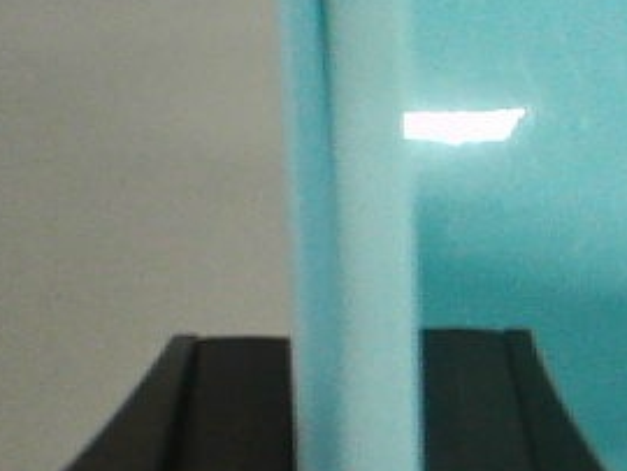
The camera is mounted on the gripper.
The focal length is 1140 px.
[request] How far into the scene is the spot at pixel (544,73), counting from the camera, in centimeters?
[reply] 22.4 centimeters.
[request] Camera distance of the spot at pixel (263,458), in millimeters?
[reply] 94 millimeters.
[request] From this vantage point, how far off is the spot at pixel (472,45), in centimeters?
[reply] 22.7 centimeters.
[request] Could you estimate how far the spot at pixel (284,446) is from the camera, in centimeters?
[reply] 9.4 centimeters.
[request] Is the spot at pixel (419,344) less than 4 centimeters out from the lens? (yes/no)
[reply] No.
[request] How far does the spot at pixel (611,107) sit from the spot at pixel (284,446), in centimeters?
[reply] 14.6 centimeters.
